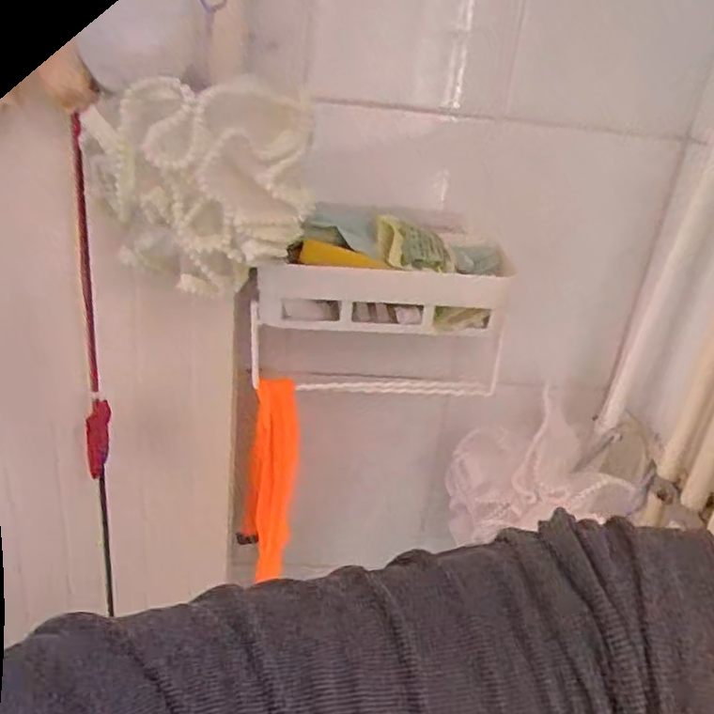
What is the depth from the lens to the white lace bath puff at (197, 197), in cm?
47.4
